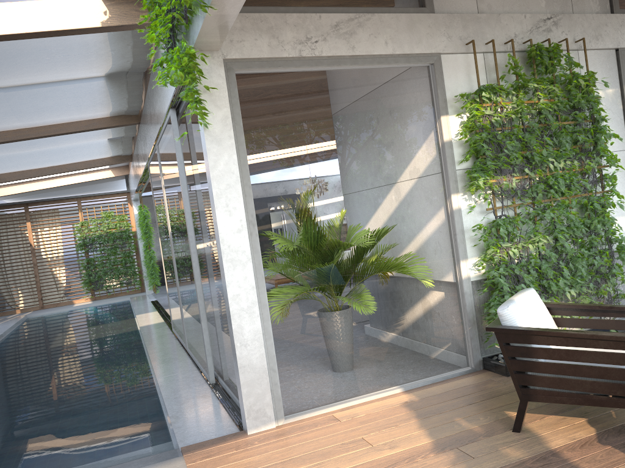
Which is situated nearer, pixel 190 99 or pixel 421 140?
pixel 190 99

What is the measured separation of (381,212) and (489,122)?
1195 mm

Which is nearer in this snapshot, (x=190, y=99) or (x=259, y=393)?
(x=190, y=99)

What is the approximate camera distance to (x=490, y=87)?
438 cm

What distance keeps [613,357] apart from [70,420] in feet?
14.8

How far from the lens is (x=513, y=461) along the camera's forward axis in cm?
291

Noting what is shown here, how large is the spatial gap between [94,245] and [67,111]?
903cm

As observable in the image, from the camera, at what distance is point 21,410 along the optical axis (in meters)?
5.57

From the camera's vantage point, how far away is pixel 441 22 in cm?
445

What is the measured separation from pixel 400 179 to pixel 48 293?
579 inches

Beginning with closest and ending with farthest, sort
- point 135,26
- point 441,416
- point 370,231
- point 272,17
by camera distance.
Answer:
1. point 441,416
2. point 272,17
3. point 370,231
4. point 135,26

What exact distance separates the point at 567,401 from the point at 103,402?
170 inches

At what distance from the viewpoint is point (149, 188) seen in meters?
17.5

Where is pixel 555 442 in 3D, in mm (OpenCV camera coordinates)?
(1373, 1179, 3062)

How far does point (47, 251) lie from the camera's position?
15666 millimetres

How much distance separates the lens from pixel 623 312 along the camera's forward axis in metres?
3.54

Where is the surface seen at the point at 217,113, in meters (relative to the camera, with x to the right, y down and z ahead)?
(-0.66, -0.85, 3.79)

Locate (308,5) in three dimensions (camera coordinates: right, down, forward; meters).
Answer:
(-0.03, -1.74, 4.11)

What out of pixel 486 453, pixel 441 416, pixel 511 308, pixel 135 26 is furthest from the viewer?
pixel 135 26

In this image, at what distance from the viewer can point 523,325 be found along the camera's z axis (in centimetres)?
326

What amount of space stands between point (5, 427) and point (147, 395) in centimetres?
128

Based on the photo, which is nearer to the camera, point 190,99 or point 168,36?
point 190,99

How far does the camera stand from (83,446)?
4.29m
